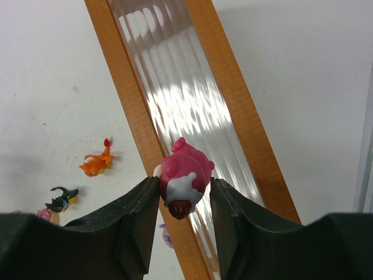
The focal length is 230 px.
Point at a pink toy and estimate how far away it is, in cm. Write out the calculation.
Pixel: (185, 171)
Edges: (165, 205), (202, 152)
Apparent size = sqrt((202 - 165)**2 + (205 - 152)**2) = 65 px
Real size ~ 4.2 cm
Depth = focal length * real size / apparent size = 230 * 4.2 / 65 = 14.9 cm
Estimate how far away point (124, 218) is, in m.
0.075
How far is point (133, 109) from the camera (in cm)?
20.3
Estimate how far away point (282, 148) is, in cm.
43.8
